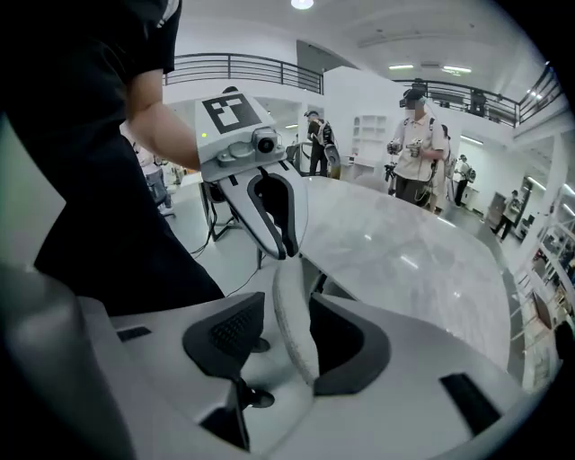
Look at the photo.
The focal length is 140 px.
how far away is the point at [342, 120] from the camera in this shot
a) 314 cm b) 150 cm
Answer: a
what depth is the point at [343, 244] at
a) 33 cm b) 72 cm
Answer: a
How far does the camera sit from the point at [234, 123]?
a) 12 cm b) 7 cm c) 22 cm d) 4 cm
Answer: a
